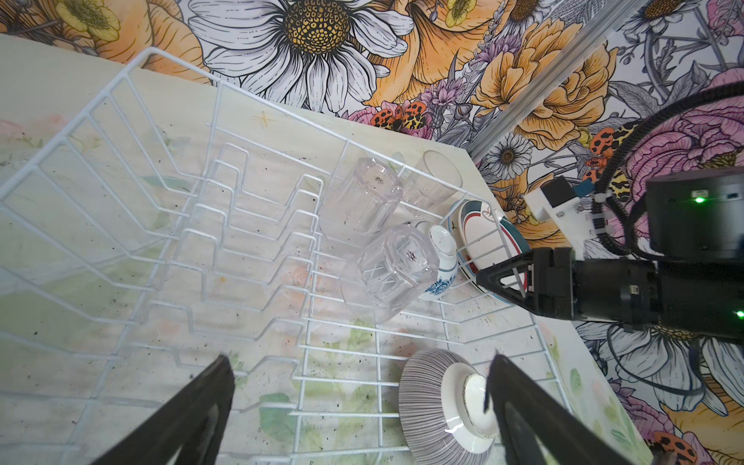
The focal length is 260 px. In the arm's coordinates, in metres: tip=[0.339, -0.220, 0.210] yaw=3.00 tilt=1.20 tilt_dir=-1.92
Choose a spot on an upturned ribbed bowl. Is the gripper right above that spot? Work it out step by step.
Upturned ribbed bowl: at (435, 406)
Where the gripper would land: (257, 422)
Gap right in the image ≈ 0.148 m
Gap up in the image ≈ 0.010 m
Image right, in the arm's axes = (cos(yaw), sin(yaw)) = (cos(3.00), sin(3.00)) = (-0.990, 0.141)
Image up, in the arm's axes = (-sin(yaw), cos(yaw)) = (-0.141, -0.990)
Move = gap right · image right + gap up · image up = 0.148 · (-0.990, 0.141) + 0.010 · (-0.141, -0.990) = (-0.148, 0.011) m
New position = tip + move = (0.339, -0.220) + (-0.148, 0.011) = (0.191, -0.209) m
Length of the move = √((-0.148)² + 0.011²) = 0.148 m
Lined up (within 0.02 m)? 0.148 ≥ 0.02, so no
